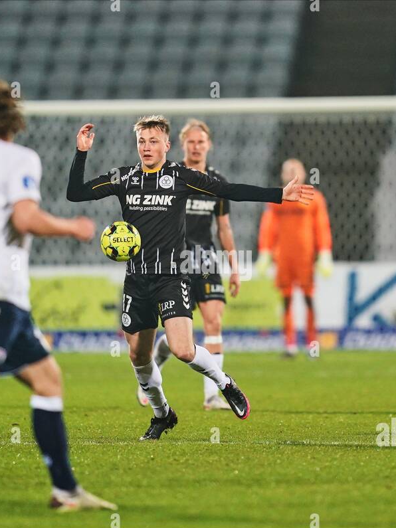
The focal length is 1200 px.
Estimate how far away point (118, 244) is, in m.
6.641
